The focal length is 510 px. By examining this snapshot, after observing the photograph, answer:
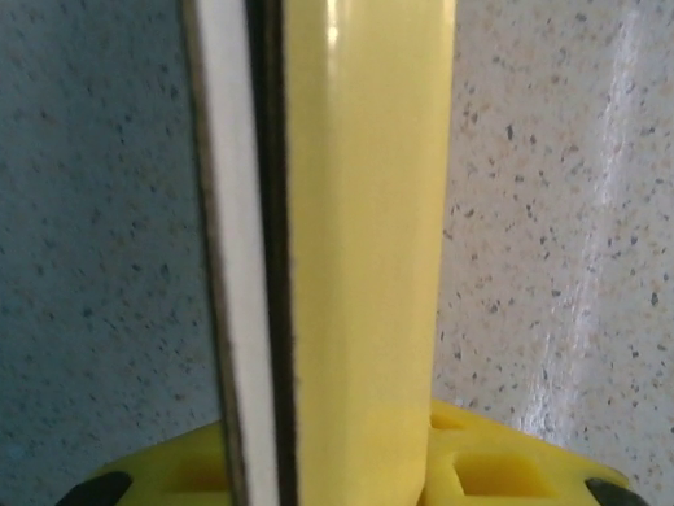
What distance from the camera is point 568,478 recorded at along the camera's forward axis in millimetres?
62

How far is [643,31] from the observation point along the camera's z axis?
0.18 metres

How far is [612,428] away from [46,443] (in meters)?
0.24

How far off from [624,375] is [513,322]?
0.05 m

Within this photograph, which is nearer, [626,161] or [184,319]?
[626,161]

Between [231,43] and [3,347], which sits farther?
[3,347]

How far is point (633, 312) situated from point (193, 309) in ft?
0.57

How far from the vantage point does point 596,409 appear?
0.20 m

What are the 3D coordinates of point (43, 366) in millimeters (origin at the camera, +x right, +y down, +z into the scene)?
(-125, 48, 217)

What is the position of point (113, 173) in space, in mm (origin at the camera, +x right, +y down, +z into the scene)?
(-90, -32, 203)

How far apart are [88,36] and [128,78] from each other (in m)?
0.02

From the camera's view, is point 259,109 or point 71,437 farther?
point 71,437

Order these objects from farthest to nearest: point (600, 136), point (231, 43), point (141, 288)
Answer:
point (141, 288) > point (600, 136) > point (231, 43)

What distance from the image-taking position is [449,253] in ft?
0.64

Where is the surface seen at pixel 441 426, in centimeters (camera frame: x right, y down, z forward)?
(1.7, 2.7, 8.0)

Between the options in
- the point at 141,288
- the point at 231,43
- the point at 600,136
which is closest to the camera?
the point at 231,43

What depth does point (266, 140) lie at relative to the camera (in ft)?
0.14

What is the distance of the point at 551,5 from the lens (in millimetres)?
180

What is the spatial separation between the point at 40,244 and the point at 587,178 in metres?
0.22

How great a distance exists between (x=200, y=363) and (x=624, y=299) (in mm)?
171

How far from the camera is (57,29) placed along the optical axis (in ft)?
0.65

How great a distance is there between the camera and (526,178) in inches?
7.46

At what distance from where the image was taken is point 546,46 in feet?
0.60
